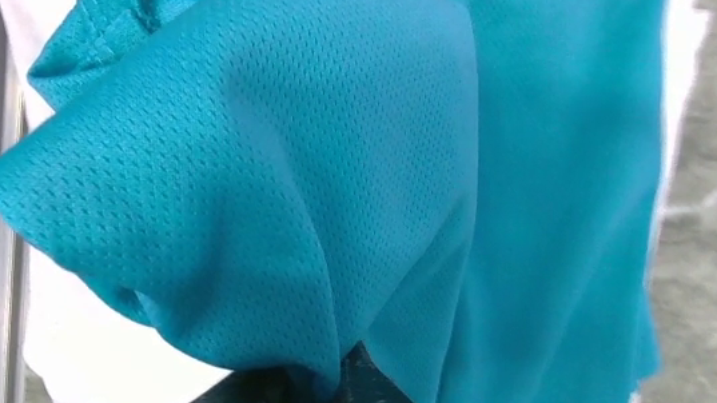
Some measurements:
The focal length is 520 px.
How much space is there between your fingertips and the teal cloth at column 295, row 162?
0.065 m
